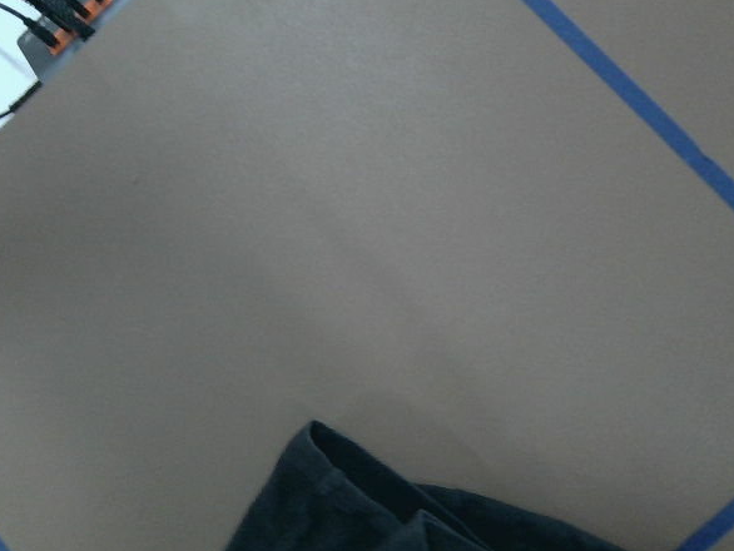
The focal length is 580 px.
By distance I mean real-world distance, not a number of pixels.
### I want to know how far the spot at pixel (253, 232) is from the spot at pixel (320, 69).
About 9.2 cm.

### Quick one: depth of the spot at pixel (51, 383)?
30.4 cm or so.

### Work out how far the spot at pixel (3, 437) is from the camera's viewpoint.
I'd estimate 30.5 cm.

